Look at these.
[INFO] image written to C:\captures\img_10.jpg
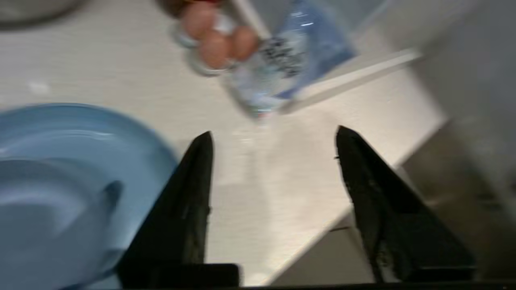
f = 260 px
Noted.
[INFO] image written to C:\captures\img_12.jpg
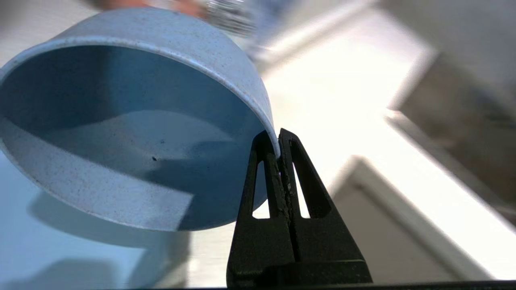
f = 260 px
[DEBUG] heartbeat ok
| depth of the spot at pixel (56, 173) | 136 mm |
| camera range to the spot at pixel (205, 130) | 178 mm |
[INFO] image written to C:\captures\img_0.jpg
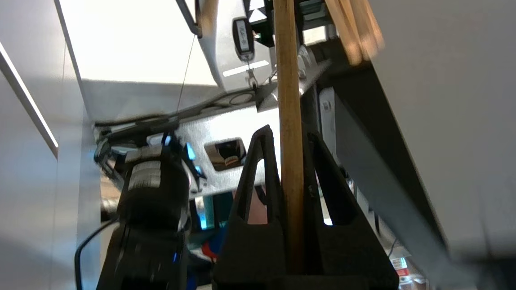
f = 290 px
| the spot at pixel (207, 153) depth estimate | 360 mm |
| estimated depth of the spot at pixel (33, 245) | 397 mm |
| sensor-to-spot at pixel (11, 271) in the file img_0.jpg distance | 332 mm |
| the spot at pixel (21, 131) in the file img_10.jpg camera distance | 232 mm |
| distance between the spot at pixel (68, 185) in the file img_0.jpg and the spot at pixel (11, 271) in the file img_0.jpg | 301 mm |
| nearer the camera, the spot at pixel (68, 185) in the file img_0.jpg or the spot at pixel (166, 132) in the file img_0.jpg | the spot at pixel (166, 132) in the file img_0.jpg |
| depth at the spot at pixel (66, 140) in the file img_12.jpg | 142 mm |
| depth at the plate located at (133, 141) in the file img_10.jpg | 270 mm |
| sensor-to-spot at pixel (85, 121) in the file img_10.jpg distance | 254 mm |
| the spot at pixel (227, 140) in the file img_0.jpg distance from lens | 349 mm |
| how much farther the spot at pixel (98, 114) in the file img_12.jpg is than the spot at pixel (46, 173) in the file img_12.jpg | 21 mm |
